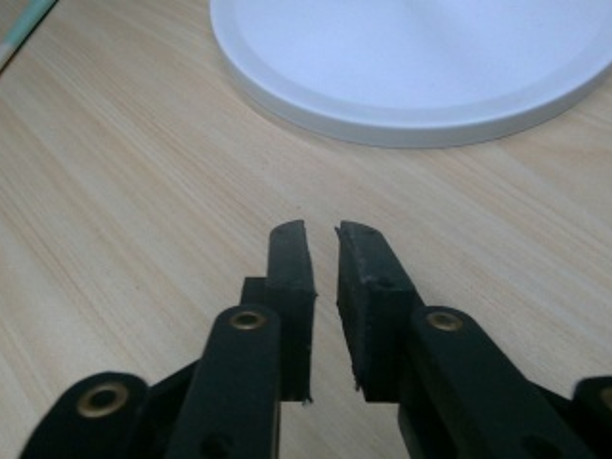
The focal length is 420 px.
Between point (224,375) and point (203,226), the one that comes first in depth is point (224,375).
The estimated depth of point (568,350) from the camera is 13.8 cm.
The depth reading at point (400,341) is 7.4 cm.
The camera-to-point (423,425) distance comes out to 6.7 cm.
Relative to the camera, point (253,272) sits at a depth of 15.9 cm.
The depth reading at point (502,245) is 15.6 cm.
